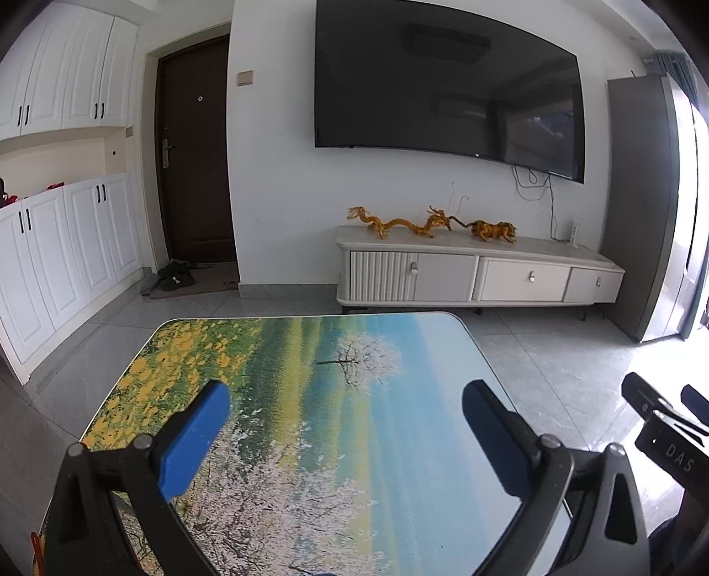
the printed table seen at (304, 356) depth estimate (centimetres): 40.5
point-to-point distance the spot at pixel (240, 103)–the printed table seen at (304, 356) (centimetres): 140.2
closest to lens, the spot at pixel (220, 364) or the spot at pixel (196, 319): spot at pixel (220, 364)
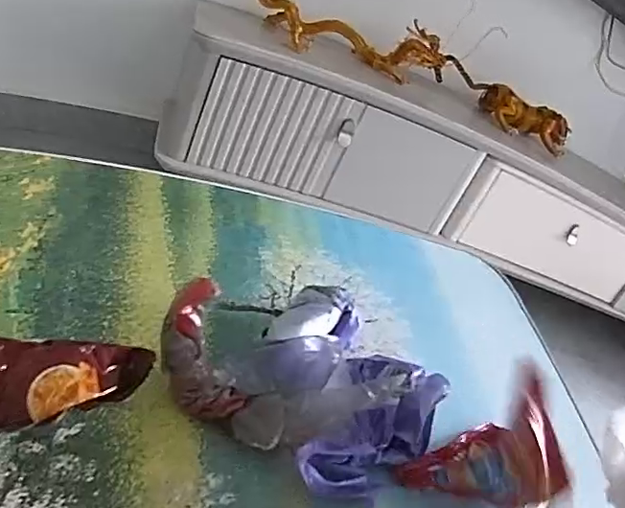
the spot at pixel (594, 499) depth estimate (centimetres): 30.7
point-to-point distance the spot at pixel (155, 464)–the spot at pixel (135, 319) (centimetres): 8.4
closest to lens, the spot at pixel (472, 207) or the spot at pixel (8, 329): spot at pixel (8, 329)
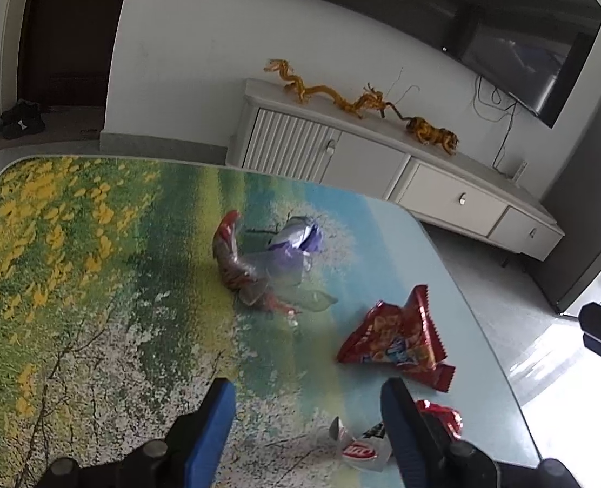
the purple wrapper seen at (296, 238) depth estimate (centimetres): 30.0
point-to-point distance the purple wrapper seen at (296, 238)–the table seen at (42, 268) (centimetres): 22.8
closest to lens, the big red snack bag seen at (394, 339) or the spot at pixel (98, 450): spot at pixel (98, 450)
